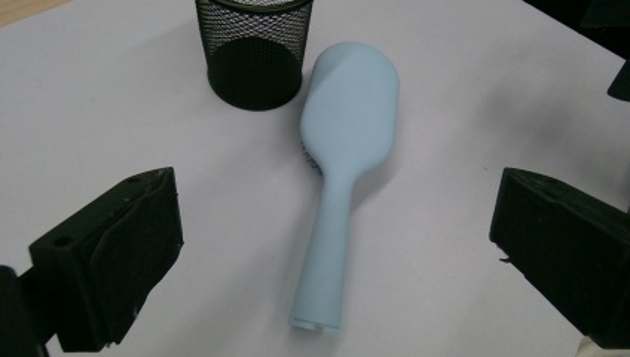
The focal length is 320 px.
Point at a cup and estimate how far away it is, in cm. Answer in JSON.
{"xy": [254, 51], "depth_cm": 21.9}
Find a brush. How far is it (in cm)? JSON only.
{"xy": [349, 112], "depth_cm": 23.5}
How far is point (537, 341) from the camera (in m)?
0.22
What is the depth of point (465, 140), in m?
0.30
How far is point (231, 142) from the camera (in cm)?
25.6
